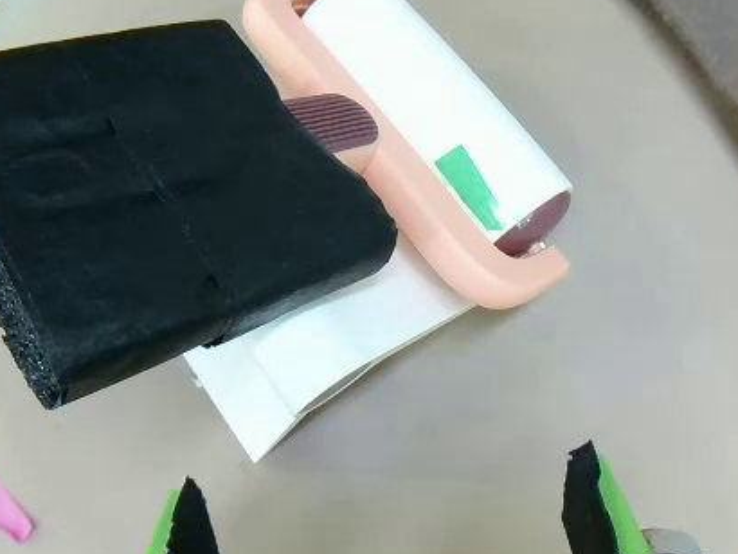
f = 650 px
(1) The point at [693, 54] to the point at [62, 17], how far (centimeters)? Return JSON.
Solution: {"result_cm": 29.5}
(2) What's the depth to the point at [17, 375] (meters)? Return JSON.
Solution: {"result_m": 0.259}
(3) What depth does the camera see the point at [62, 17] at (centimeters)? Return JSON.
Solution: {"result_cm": 28.7}
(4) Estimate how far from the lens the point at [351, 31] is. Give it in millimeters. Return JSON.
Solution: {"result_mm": 198}
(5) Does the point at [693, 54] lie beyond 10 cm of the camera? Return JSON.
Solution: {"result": true}
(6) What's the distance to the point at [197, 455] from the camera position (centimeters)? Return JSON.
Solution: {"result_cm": 24.5}
